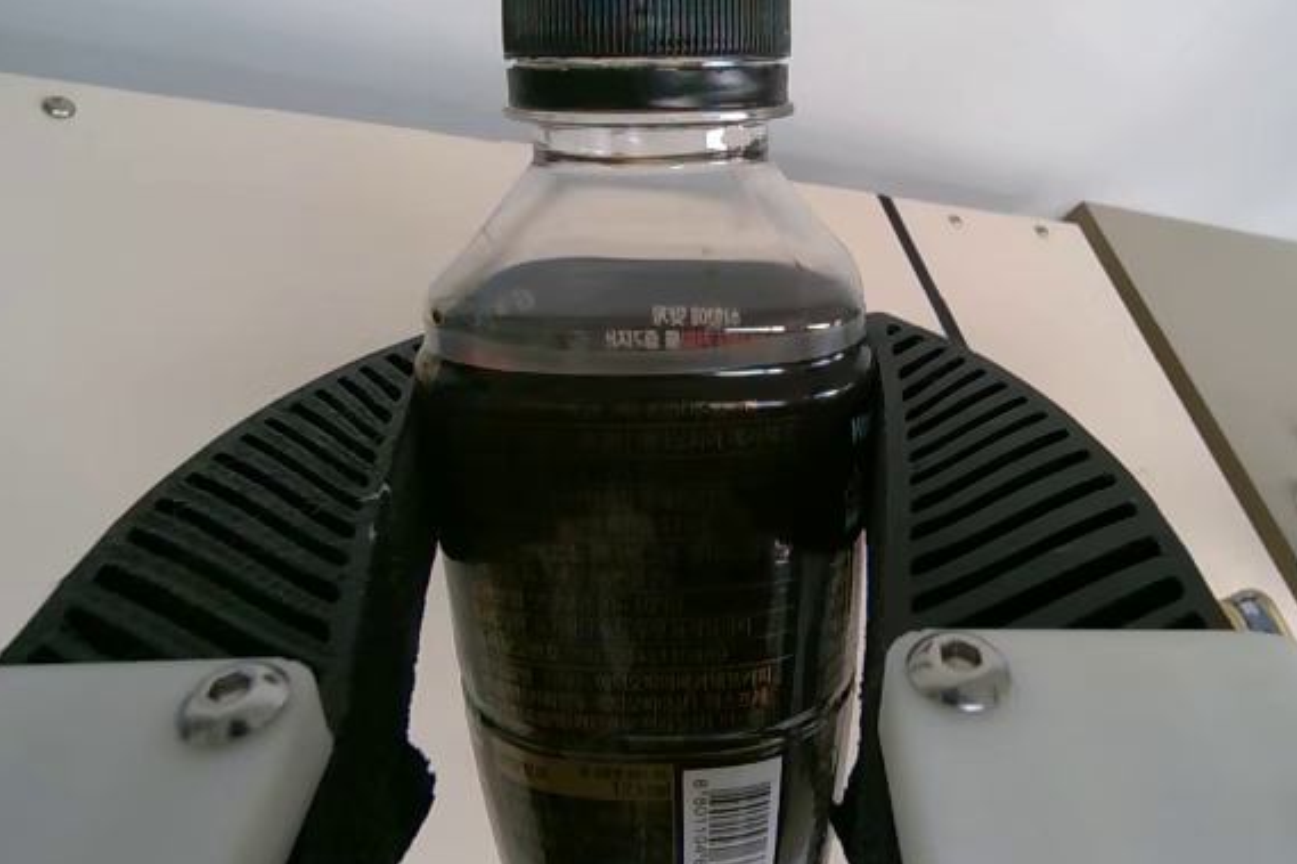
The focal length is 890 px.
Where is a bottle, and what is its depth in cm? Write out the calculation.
Location: (646, 361)
Opposite edges: (422, 435), (867, 435)
Apparent size = 867 - 422 = 445 px
Real size ≈ 5.4 cm
Depth = focal length * real size / apparent size = 890 * 5.4 / 445 = 10.8 cm
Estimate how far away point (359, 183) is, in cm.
51.0
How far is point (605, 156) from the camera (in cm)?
10.9
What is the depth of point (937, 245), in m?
0.757
